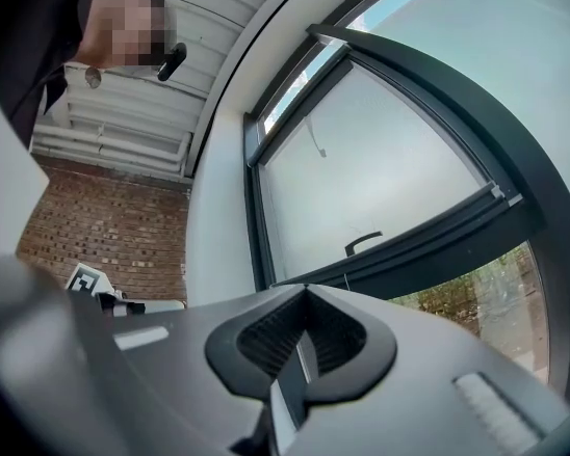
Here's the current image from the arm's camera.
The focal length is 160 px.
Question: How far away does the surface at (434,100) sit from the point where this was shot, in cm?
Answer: About 18.9 centimeters.

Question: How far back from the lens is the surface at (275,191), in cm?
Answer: That's 84.9 centimeters.

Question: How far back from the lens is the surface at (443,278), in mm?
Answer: Estimated at 212 millimeters.

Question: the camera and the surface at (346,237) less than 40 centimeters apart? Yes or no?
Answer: No.

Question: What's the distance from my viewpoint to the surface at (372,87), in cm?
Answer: It's roughly 38.5 centimeters from the lens.

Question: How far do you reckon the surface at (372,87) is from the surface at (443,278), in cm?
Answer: 65.2 centimeters

